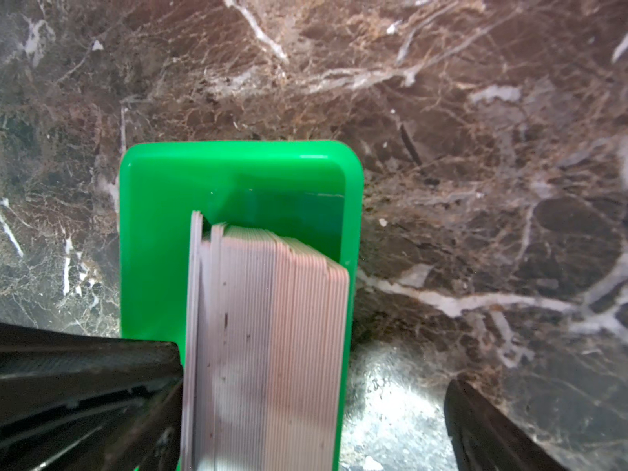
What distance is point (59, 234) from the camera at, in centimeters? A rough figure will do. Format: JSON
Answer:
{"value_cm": 19}
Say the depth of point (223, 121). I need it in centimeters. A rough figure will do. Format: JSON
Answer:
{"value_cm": 14}
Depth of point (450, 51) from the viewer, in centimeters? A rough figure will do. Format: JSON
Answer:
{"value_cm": 10}
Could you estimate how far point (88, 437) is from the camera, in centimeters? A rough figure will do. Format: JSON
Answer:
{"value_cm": 9}
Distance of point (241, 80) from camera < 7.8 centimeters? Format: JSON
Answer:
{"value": false}
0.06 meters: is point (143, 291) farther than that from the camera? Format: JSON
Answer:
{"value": true}
